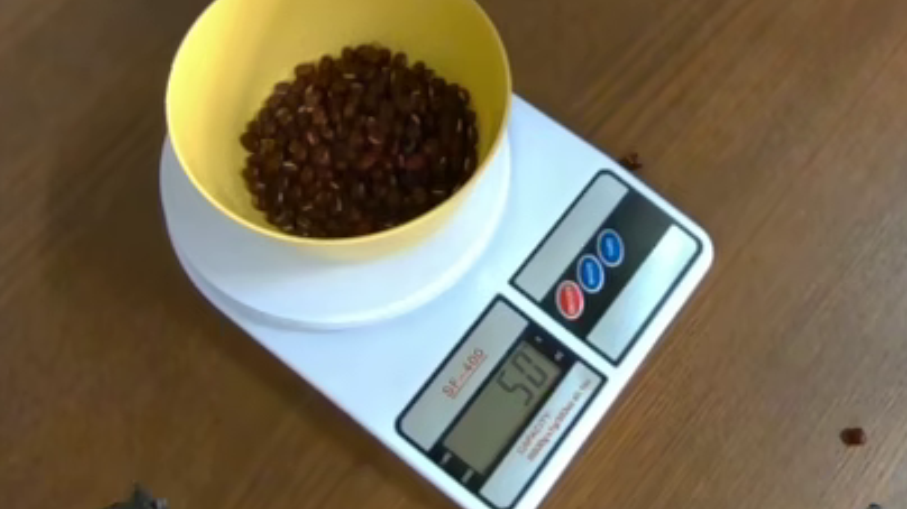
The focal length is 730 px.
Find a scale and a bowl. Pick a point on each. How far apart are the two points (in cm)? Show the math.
Scale: pixel (474, 337), depth ≈ 29.0 cm
Bowl: pixel (328, 1), depth ≈ 28.6 cm
Difference in the image plane ≈ 14.5 cm
Depth difference = 29.0 - 28.6 = 0.4 cm
Total distance = sqrt(difference in the image plane^2 + depth difference^2) = sqrt(14.5^2 + 0.4^2) = 14.5 cm
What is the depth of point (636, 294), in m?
0.303
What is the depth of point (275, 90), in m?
0.298
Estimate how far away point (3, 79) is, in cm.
35.2
